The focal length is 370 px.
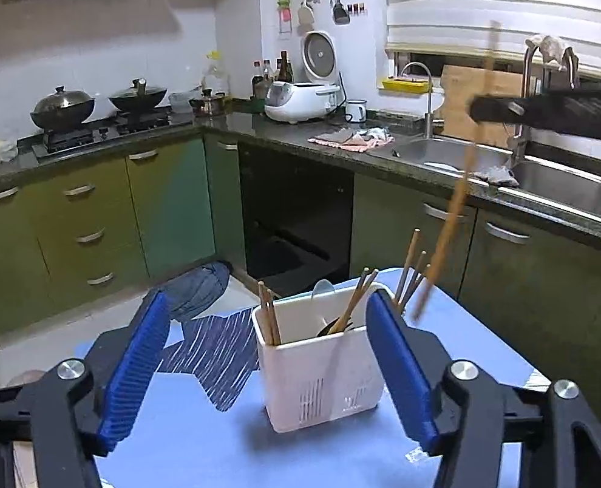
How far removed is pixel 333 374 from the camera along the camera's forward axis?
0.367 meters

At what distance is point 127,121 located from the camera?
162.3 centimetres

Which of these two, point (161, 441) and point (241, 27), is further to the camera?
point (241, 27)

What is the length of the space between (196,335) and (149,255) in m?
1.318

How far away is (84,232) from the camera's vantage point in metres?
1.439

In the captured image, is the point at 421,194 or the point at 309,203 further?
the point at 309,203

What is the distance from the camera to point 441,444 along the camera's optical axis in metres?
0.076

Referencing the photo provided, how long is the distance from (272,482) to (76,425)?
0.353 metres

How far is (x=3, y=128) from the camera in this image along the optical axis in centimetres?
135.9

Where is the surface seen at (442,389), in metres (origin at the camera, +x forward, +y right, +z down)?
(0.088, 0.038, 0.039)

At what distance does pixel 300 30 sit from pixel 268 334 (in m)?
1.818

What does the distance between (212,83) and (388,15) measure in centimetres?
116.7

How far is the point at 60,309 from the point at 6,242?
0.432 m

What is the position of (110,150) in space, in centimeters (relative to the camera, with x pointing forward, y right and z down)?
(138.4, -79.2, -38.2)

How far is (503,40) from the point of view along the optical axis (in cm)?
112.4

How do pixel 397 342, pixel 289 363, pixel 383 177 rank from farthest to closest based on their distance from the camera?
pixel 383 177, pixel 289 363, pixel 397 342

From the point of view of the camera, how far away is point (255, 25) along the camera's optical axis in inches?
71.25

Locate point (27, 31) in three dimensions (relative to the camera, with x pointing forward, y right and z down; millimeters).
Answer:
(1282, -1377, -1047)

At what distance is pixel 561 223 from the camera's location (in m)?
0.695

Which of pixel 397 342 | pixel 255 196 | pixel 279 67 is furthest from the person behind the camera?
pixel 279 67

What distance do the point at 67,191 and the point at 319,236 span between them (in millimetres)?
1040

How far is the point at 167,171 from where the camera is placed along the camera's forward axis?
5.329 feet
